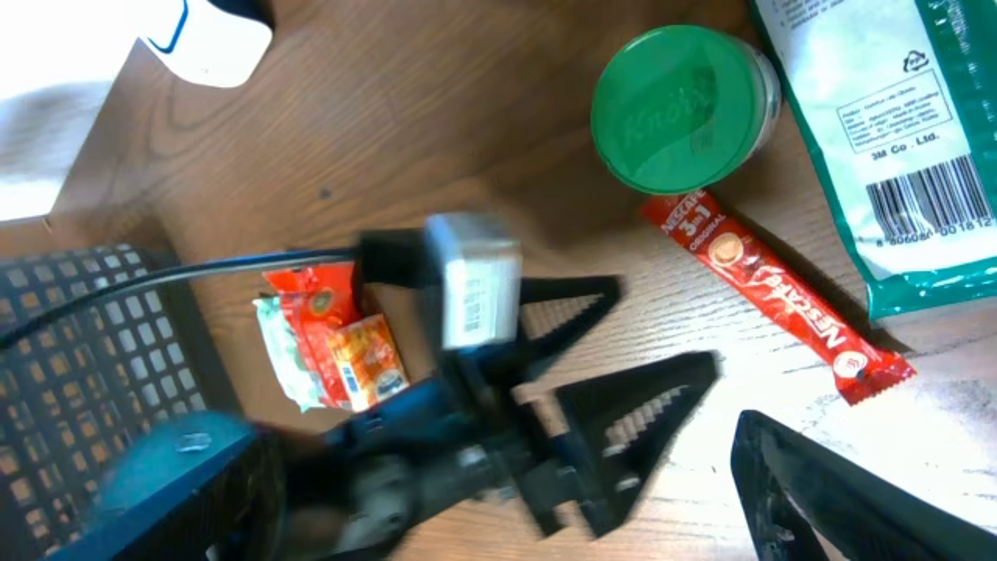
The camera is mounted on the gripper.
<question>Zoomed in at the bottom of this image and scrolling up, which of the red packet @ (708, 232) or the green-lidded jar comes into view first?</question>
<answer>The red packet</answer>
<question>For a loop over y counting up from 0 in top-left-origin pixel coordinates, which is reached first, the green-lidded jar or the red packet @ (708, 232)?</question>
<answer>The green-lidded jar</answer>
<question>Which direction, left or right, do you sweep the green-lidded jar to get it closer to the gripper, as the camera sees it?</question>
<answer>Left</answer>
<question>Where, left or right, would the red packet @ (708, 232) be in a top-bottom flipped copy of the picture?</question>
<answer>Right</answer>
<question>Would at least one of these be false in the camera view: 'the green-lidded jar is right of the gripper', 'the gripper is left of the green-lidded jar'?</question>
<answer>No</answer>
